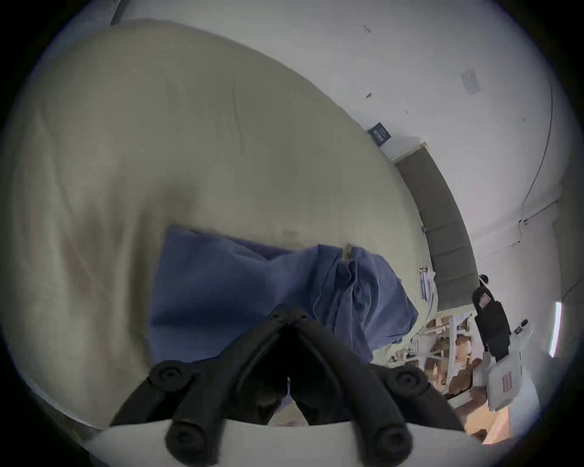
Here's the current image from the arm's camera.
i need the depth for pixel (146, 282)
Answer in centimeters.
9.5cm.
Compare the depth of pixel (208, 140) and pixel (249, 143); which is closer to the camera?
Pixel (208, 140).
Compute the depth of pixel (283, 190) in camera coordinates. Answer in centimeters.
21.9cm.
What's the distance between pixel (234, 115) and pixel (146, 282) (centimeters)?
24.2cm.
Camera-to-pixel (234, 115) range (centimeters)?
20.8cm.
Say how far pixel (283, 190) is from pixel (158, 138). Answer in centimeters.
16.6cm.
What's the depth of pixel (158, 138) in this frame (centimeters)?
12.7cm.
